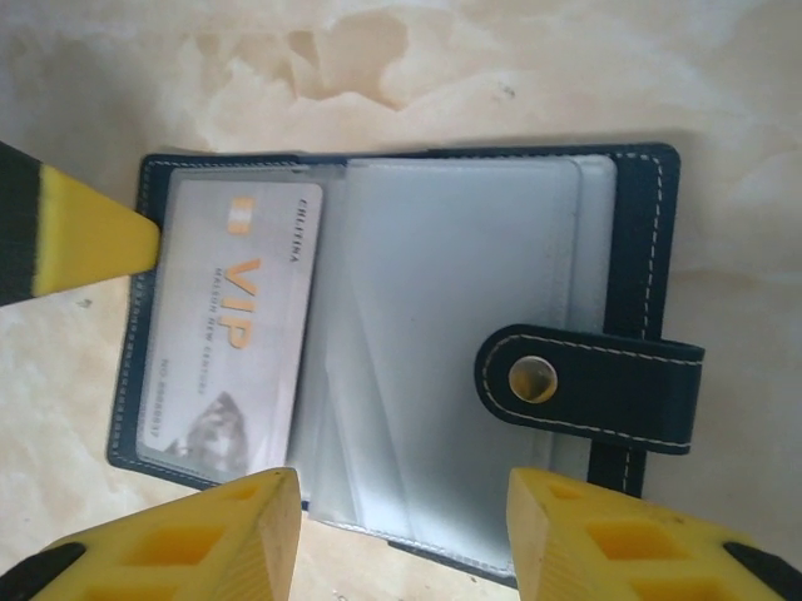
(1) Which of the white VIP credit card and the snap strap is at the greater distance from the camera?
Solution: The white VIP credit card.
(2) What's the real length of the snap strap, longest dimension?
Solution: 1.6 inches.
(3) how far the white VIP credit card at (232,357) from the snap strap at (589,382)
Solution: 3.9 inches.
